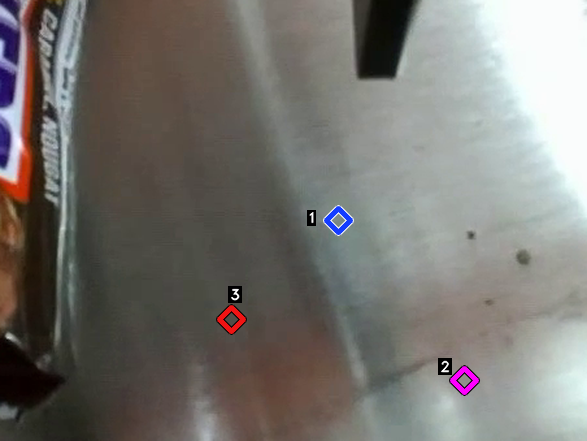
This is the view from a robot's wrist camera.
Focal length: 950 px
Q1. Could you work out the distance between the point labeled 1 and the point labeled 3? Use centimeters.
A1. 2.9 centimetres

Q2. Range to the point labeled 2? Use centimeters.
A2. 18.4 centimetres

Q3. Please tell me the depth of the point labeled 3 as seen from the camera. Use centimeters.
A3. 18.4 centimetres

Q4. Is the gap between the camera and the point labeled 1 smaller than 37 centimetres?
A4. Yes

